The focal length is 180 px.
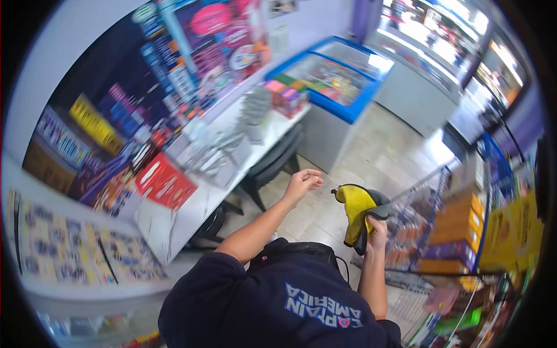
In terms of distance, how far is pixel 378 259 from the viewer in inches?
14.00

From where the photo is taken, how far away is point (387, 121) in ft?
5.91

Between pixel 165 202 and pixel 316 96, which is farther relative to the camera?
pixel 316 96

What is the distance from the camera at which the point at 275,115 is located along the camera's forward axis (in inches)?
37.37

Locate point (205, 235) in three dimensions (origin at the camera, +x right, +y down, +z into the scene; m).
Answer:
(-0.453, 0.368, 1.031)

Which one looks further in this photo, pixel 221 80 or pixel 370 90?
pixel 370 90

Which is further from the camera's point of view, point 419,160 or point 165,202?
point 419,160

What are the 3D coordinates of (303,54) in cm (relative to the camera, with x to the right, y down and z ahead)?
(22.1, -101.9, 121.1)

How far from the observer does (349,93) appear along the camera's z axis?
118.9 cm

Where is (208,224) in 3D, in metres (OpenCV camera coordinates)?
(-0.416, 0.285, 1.012)

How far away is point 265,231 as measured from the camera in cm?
45.2

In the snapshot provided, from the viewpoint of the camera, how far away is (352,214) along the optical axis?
38.1cm

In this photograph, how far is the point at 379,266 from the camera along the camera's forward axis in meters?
0.35

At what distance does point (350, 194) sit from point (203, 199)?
67.8 cm

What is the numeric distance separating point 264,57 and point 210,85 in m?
0.42

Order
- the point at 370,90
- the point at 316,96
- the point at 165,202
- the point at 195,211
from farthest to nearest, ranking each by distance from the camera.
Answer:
the point at 370,90, the point at 316,96, the point at 195,211, the point at 165,202

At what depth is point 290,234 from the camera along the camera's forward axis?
141.8 centimetres

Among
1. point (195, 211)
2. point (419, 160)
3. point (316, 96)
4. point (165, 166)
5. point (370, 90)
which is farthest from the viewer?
point (419, 160)

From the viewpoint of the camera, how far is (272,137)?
0.90 m

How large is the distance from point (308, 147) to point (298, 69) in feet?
2.04

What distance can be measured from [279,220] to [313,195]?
1.07 metres

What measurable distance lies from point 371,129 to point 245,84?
4.764 ft

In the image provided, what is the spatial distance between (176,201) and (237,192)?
652mm
